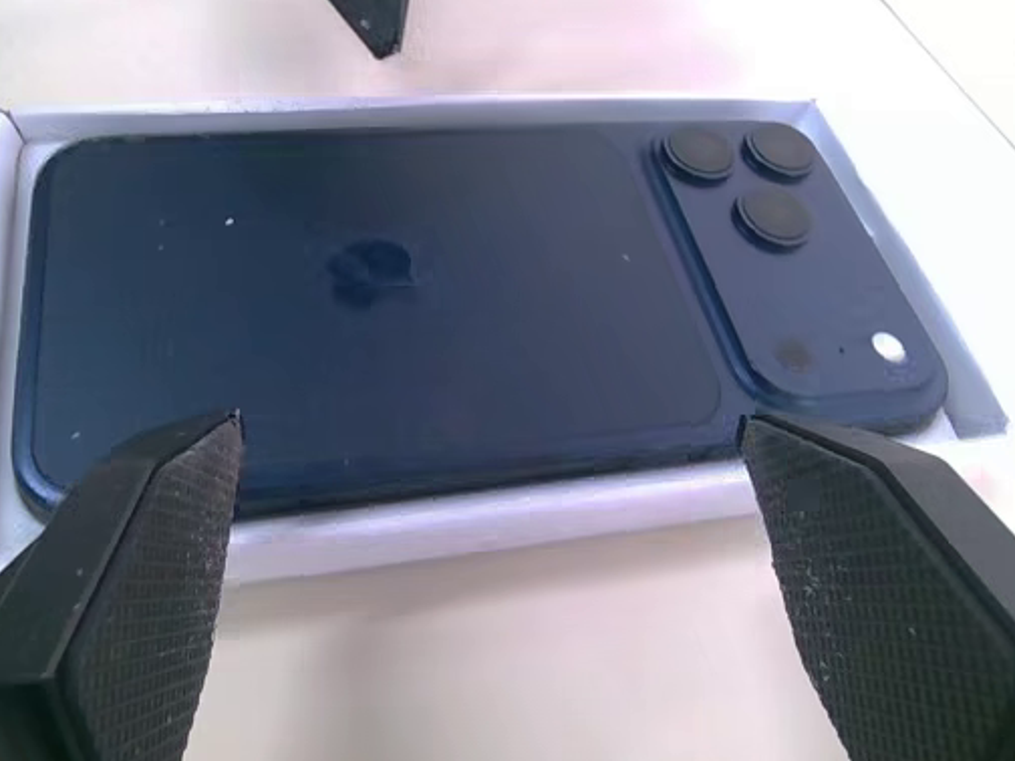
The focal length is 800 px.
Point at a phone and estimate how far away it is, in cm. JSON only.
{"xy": [429, 311], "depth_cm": 14.2}
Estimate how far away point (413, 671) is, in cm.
12.8
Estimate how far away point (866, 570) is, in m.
0.07
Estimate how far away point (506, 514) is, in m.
0.13
